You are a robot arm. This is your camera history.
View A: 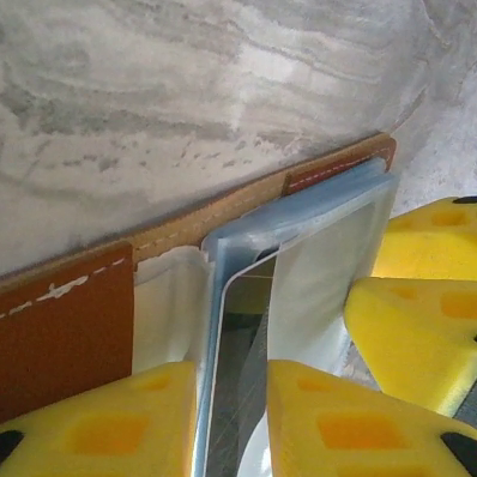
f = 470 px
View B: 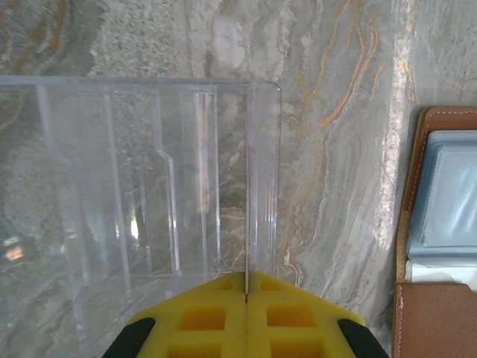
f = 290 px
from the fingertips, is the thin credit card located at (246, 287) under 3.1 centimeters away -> yes
